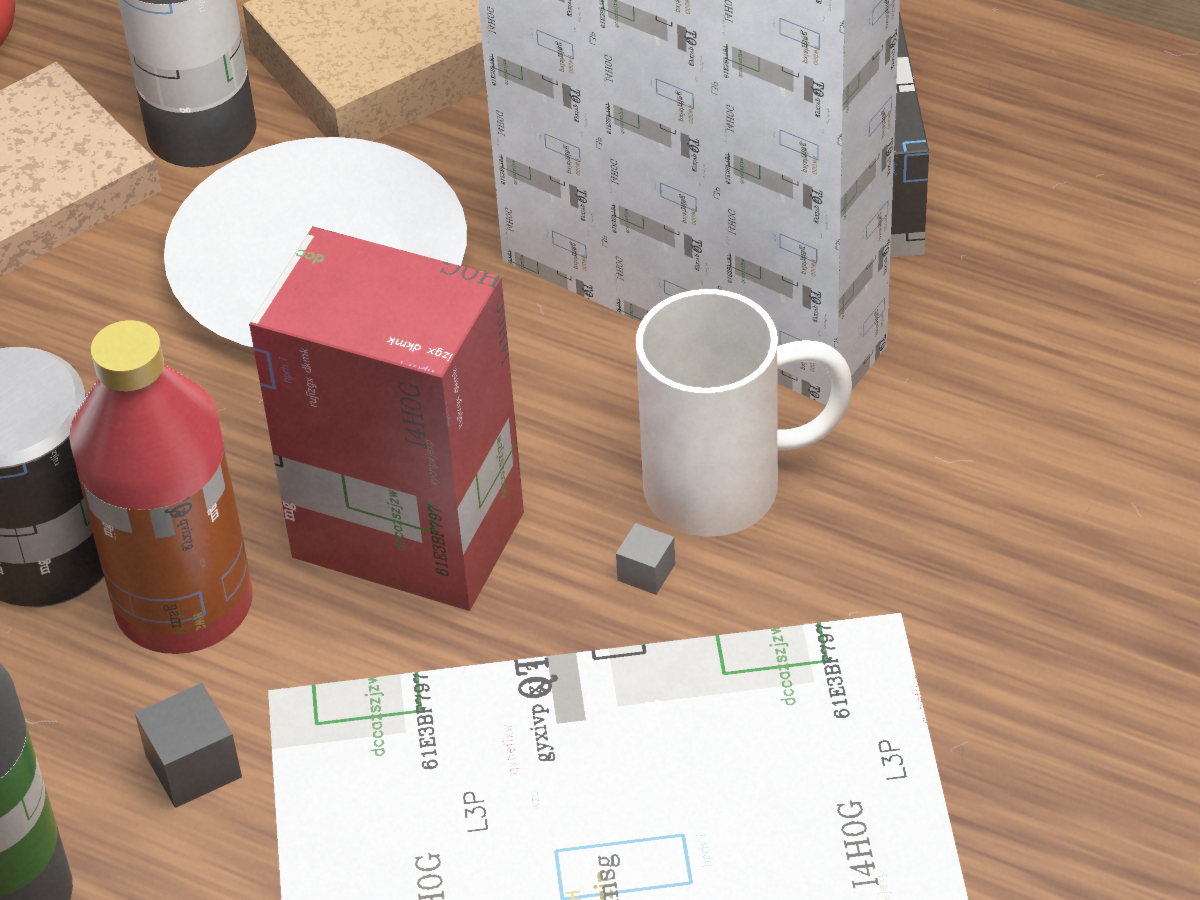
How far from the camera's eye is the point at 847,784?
142.1 cm

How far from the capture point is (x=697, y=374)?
1.524 m

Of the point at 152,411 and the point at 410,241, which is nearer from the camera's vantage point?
the point at 152,411

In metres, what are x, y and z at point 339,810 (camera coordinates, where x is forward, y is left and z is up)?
(1.424, 0.117, -0.162)

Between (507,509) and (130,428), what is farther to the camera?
(507,509)

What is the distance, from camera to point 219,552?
1.451 metres

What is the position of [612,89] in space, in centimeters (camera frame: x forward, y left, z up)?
(150.0, -0.6, 17.0)

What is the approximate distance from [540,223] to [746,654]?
0.876 feet

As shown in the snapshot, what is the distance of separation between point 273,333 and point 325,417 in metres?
0.052

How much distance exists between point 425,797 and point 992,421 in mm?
347

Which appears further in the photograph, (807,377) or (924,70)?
(924,70)

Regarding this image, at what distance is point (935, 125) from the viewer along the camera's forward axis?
5.576 ft

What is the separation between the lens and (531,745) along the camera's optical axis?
4.734ft

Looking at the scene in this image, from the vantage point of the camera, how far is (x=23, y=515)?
4.766 ft

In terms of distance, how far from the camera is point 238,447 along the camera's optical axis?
5.150 feet

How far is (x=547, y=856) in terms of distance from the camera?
140.3 cm

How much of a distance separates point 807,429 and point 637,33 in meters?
0.208
